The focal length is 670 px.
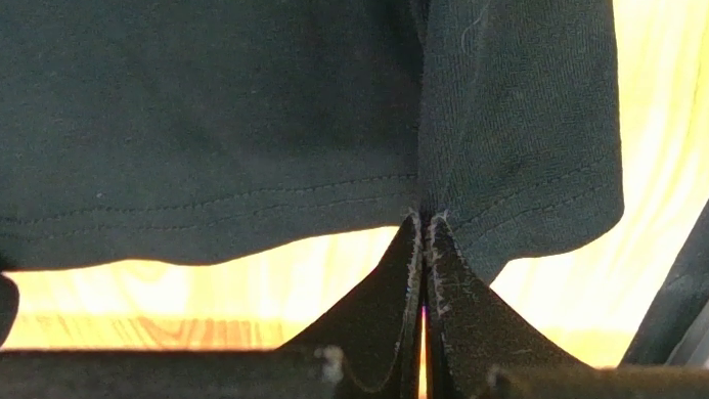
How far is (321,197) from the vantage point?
187mm

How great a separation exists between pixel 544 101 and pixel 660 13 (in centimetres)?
3.3

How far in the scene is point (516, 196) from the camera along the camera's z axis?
17.9cm

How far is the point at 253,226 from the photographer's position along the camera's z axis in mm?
195

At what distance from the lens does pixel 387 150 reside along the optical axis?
0.573 feet

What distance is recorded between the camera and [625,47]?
5.94 inches

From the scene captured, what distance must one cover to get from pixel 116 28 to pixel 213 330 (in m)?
0.120

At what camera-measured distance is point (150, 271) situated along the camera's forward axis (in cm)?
21.7

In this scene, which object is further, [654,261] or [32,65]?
[654,261]

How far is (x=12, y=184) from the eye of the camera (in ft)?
0.613

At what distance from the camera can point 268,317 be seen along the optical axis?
0.765 feet

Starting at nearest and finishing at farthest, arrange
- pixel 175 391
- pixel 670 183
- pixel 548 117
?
pixel 175 391, pixel 548 117, pixel 670 183

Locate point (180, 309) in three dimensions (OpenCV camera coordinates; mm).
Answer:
(-57, 36, 232)

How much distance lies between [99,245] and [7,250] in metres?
0.026

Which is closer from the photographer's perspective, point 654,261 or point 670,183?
point 670,183

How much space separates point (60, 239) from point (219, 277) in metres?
0.047

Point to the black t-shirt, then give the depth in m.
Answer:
(150, 7), 0.151 m

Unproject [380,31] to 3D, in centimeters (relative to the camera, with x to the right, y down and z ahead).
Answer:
(0.6, -3.9, 15.1)
